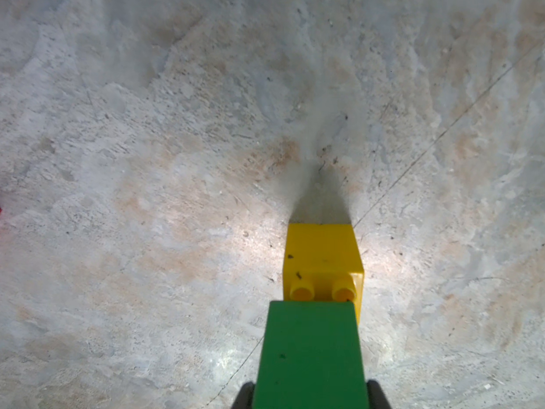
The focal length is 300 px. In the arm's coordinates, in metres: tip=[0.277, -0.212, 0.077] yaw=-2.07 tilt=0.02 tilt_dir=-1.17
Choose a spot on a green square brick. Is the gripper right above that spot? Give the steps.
Green square brick: at (311, 354)
Spot straight below the gripper: (310, 393)
Offset right in the picture ≈ 0.000 m
Offset up in the picture ≈ 0.013 m
Picture right, in the arm's axes = (cos(yaw), sin(yaw)) = (cos(-2.07), sin(-2.07)) = (-0.479, -0.878)
Picture up, in the arm's axes = (-sin(yaw), cos(yaw)) = (0.878, -0.479)
Move = offset right · picture right + offset up · picture up = 0.000 · (-0.479, -0.878) + 0.013 · (0.878, -0.479) = (0.011, -0.006) m
Target = tip + move = (0.277, -0.212) + (0.011, -0.006) = (0.288, -0.218) m
Distance to move = √(0.011² + (-0.006)²) = 0.013 m
Lined up (within 0.02 m)? 0.013 < 0.02, so yes
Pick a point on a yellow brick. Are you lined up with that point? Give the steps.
Yellow brick: at (320, 256)
Spot straight below the gripper: (310, 393)
Offset right in the picture ≈ 0.004 m
Offset up in the picture ≈ 0.019 m
Picture right, in the arm's axes = (cos(yaw), sin(yaw)) = (cos(-2.07), sin(-2.07)) = (-0.479, -0.878)
Picture up, in the arm's axes = (-sin(yaw), cos(yaw)) = (0.878, -0.479)
Move = offset right · picture right + offset up · picture up = 0.004 · (-0.479, -0.878) + 0.019 · (0.878, -0.479) = (0.015, -0.013) m
Target = tip + move = (0.277, -0.212) + (0.015, -0.013) = (0.292, -0.225) m
Distance to move = √(0.015² + (-0.013)²) = 0.01985 m
Lined up (within 0.02 m)? 0.01985 < 0.02, so yes
